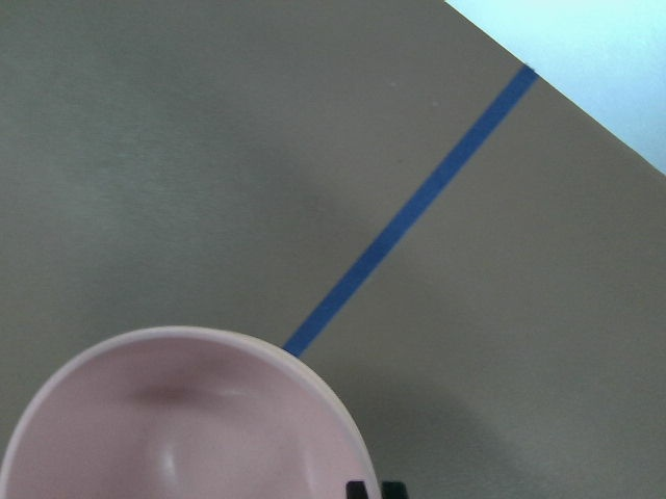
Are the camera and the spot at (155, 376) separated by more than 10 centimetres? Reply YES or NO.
YES.
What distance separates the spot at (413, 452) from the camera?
27.9 centimetres.
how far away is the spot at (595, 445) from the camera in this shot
27.0 centimetres.
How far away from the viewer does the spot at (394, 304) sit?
28.6 centimetres.
